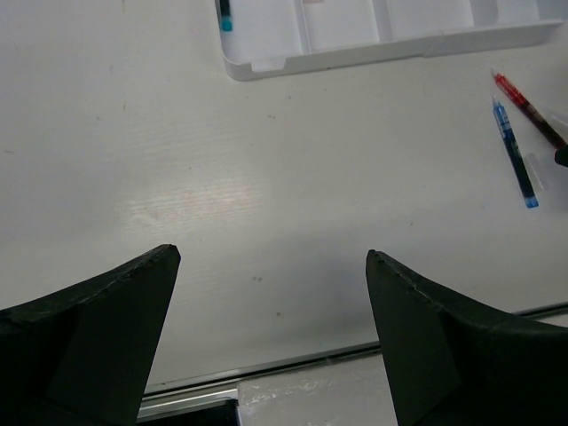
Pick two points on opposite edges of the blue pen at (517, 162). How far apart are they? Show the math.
Physical size ≈ 12.1 cm
Opposite edges: (494, 97), (533, 207)
Size in pixels = √((533 - 494)² + (207 - 97)²) = 117 px
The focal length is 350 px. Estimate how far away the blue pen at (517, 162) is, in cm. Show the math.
Depth = focal length × physical size / size in pixels = 350 × 12.1 / 117 = 36.2 cm
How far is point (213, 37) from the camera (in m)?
0.344
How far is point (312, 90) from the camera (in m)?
0.349
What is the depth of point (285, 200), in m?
0.345
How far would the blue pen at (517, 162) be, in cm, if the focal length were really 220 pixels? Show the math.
Depth = focal length × physical size / size in pixels = 220 × 12.1 / 117 = 22.8 cm
